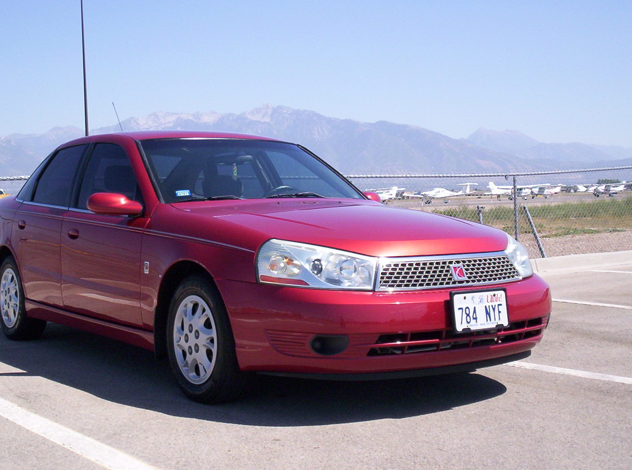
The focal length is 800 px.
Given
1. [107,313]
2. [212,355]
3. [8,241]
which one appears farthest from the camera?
[8,241]

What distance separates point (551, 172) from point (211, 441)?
9031 mm

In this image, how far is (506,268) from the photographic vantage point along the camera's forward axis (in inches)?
177

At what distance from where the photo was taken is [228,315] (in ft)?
13.7

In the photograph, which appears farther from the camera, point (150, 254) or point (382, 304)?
point (150, 254)

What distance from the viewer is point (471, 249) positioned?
14.4 ft

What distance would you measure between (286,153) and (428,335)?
2.27 meters

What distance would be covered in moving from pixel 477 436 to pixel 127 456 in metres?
1.62

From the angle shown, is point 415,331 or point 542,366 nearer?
point 415,331

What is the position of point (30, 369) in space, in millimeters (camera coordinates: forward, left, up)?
(5489, 1989, -935)

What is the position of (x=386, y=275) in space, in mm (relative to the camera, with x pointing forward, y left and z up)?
(4029, -350, -201)

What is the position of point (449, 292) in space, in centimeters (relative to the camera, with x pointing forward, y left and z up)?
(411, -68, -29)

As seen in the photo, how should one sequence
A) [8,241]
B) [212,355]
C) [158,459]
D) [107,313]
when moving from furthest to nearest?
[8,241], [107,313], [212,355], [158,459]

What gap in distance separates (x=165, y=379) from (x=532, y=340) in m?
2.28

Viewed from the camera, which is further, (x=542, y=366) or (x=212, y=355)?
(x=542, y=366)

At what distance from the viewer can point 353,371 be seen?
13.2ft

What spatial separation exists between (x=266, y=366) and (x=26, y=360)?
2.56m

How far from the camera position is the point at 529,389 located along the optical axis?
4.80 metres

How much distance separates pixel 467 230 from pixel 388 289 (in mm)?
873

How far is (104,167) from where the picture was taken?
18.5 feet

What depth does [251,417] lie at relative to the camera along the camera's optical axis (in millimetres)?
4184

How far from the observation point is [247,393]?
459cm

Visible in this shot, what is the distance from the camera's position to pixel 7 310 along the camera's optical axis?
261 inches
